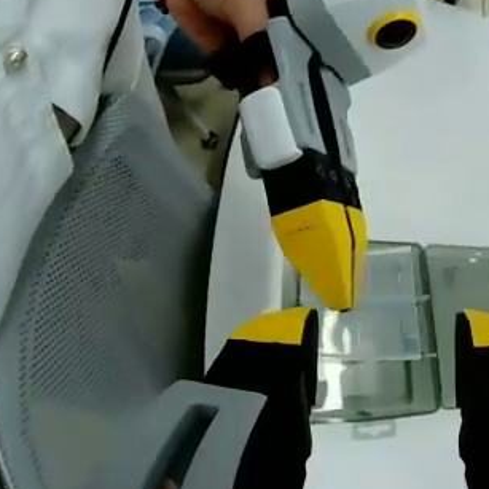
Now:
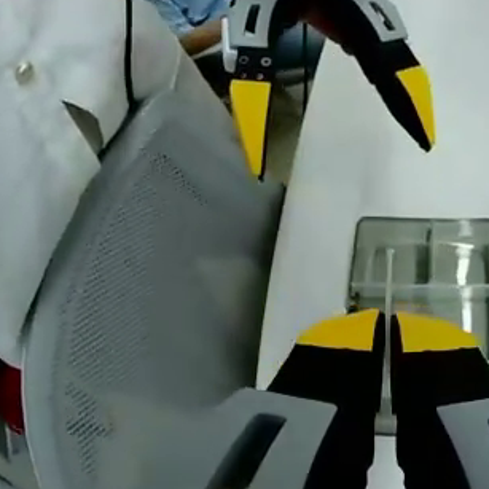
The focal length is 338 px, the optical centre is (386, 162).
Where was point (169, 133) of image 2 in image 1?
[130, 136]
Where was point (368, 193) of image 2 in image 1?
hidden
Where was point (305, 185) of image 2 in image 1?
[238, 197]
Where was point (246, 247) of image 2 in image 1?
[183, 254]
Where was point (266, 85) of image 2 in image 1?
moved
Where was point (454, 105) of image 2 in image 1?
[373, 137]
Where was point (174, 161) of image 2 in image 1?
[131, 166]
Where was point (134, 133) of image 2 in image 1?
[100, 133]
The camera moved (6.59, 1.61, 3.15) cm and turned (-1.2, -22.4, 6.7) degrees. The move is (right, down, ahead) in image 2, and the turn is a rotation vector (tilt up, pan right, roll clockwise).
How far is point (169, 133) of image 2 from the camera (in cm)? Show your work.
In image 1: (130, 136)
Lens distortion: too large to triangulate
Estimated depth ≈ 21.9 cm
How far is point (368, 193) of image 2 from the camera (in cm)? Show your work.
In image 1: hidden, so can't triangulate
Estimated depth ≈ 31.4 cm
